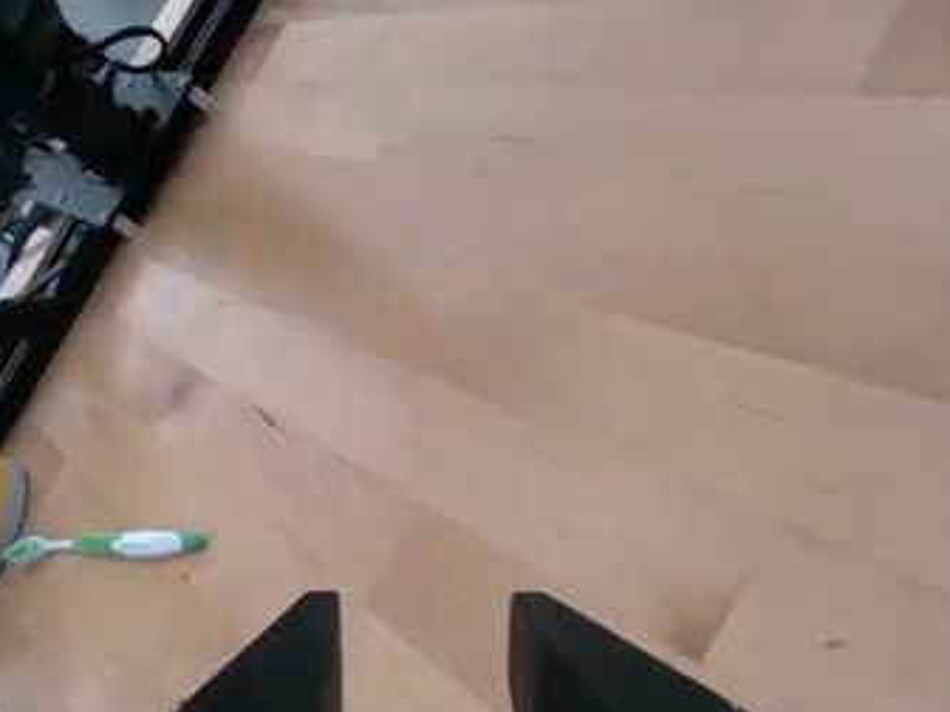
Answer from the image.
How far into the scene is the toothbrush at 142,543, counting from the camera, in cm? No need to be exact. Spell it out. Answer: forty-eight centimetres
How far sideways must you move the gripper to be aligned with the toothbrush at 142,543, in cm? No need to be exact. Spell it out. Answer: twelve centimetres to the left
